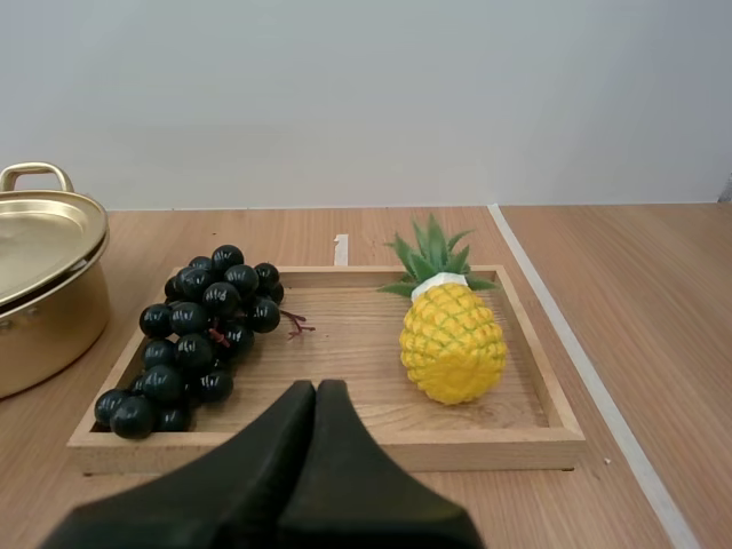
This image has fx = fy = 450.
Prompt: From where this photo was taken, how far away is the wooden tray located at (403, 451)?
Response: 8.8 inches

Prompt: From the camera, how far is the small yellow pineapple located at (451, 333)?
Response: 9.0 inches

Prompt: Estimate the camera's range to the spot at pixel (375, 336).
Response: 12.1 inches

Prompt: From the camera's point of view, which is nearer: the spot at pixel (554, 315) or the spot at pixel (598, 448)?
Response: the spot at pixel (598, 448)

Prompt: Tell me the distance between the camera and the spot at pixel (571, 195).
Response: 19.2 inches

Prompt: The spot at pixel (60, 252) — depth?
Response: 10.8 inches

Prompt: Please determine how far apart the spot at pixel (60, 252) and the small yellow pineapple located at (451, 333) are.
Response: 9.6 inches

